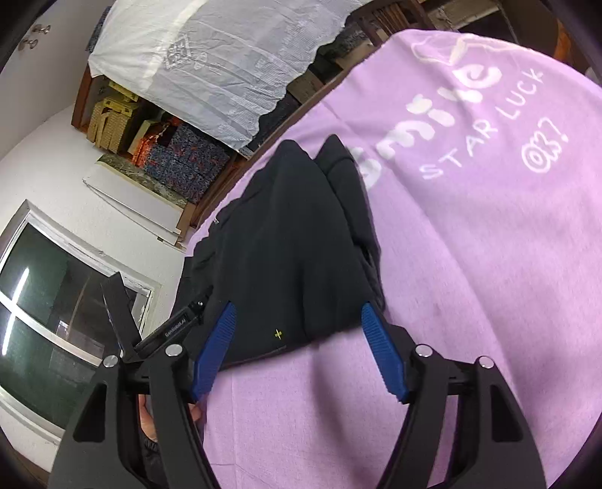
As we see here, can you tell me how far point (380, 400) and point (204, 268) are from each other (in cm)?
28.7

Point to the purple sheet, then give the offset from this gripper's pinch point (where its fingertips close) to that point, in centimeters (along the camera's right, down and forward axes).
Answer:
(489, 245), offset (10.8, -3.8, -3.2)

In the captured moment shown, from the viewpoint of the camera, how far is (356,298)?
0.141m

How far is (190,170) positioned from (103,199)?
63.9 cm

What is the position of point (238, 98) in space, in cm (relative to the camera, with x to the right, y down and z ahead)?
(-27.3, -68.8, 88.6)

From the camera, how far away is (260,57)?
0.746m

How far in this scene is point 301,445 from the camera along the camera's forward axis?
12.2 cm

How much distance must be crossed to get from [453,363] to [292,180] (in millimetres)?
189

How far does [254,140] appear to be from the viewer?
1188 mm

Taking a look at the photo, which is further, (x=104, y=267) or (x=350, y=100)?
(x=104, y=267)

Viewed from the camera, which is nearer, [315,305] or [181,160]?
[315,305]

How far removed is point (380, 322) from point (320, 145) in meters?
0.281

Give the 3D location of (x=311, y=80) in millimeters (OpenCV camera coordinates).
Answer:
(71, -828, 931)

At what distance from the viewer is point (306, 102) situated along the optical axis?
486 mm

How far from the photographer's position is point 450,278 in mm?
110

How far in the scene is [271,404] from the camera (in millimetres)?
163

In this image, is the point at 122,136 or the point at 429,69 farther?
the point at 122,136

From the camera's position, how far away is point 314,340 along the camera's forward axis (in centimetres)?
16.5
